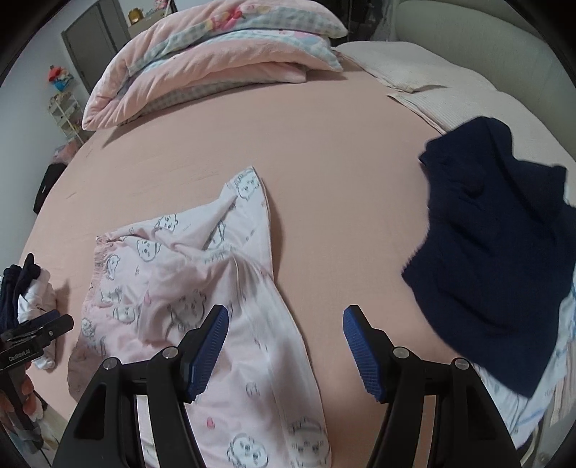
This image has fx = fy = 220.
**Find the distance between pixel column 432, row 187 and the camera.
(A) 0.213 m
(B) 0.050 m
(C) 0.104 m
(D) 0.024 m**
A

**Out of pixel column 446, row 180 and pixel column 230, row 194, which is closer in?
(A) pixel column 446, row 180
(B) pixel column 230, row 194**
A

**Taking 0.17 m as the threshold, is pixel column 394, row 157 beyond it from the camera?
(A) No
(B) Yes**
B

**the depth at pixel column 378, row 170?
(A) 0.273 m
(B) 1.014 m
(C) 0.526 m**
A

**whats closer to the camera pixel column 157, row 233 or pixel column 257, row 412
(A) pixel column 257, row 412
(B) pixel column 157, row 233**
A

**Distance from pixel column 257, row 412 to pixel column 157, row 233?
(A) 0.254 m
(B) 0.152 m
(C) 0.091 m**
A

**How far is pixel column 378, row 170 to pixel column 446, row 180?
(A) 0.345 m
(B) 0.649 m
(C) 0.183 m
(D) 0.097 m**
D

